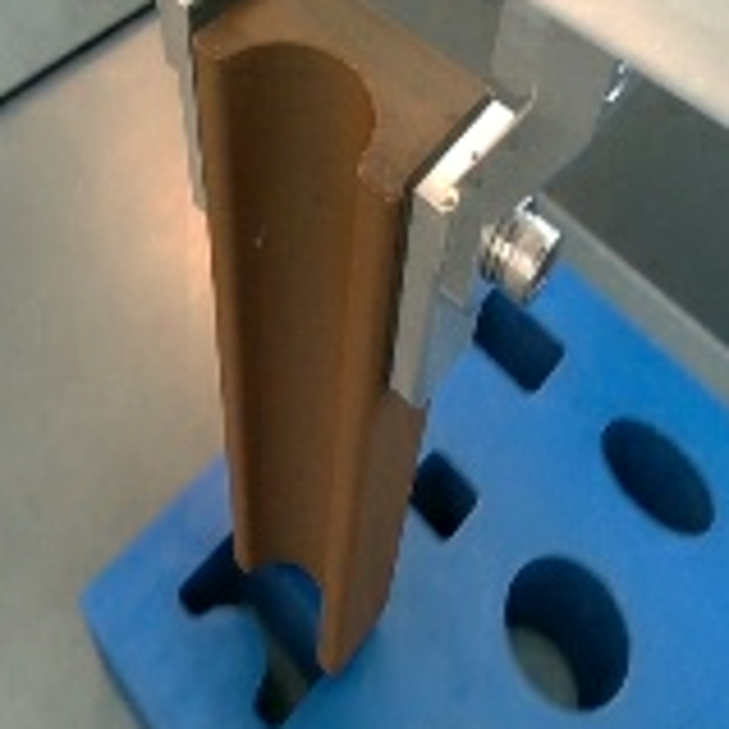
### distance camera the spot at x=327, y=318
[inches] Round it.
6 in

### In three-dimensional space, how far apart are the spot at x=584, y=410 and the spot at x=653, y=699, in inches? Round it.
4 in

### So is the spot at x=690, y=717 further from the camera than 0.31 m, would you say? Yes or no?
No

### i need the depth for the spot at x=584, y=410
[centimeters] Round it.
30 cm

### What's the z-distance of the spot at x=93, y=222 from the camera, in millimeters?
388 mm

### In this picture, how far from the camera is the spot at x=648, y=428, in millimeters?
304 mm

